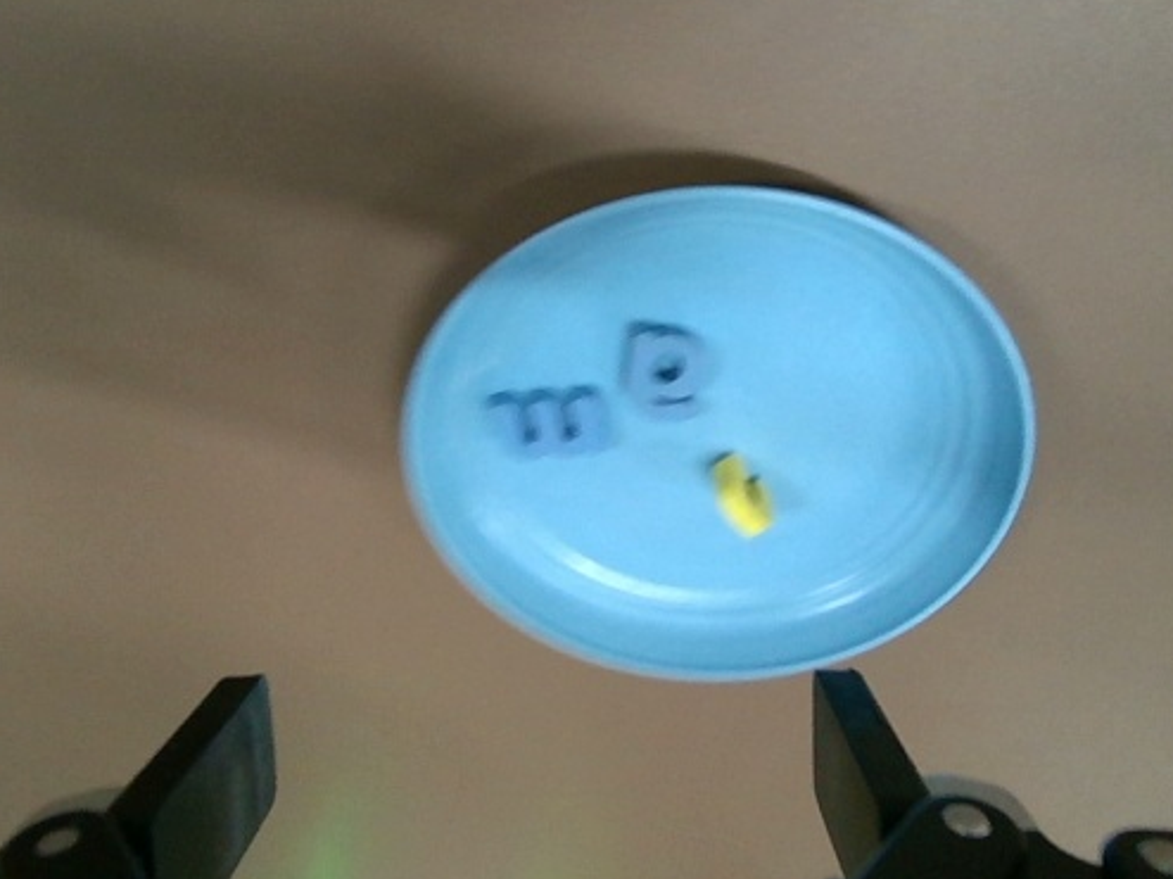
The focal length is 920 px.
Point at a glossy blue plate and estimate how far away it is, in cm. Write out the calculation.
Pixel: (682, 329)
Endpoints: (404, 433), (1034, 433)
Size in the image = 1034 − 404 = 630 px
Physical size ≈ 19.4 cm
Depth = focal length × physical size ÷ size in the image = 920 × 19.4 ÷ 630 = 28.3 cm
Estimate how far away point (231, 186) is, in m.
0.280
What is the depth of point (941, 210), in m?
0.266
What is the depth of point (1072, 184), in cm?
25.9
